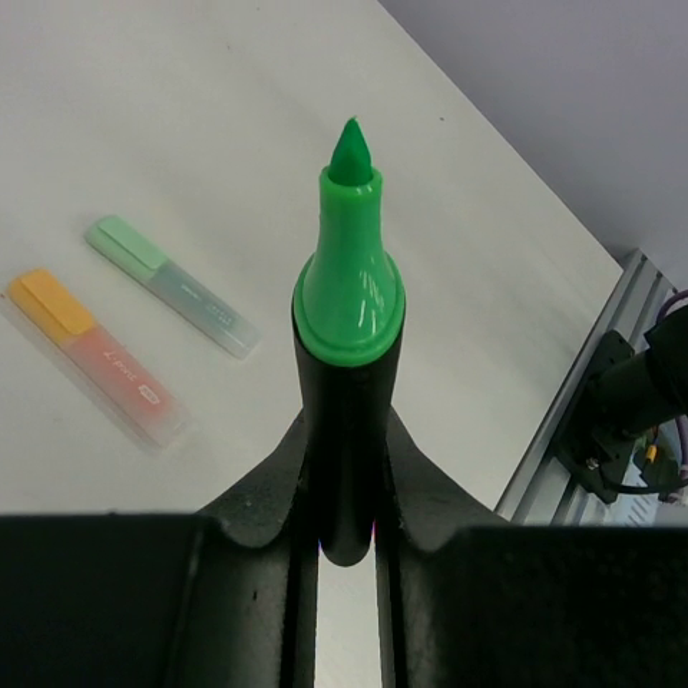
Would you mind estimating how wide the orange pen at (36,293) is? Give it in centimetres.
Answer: ~2.2 cm
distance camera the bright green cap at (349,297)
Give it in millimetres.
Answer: ~75 mm
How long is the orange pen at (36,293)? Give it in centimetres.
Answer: ~11.4 cm
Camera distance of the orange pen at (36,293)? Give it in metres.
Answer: ~0.285 m
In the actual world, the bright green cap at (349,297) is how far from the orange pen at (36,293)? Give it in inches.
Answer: ~10.5 in
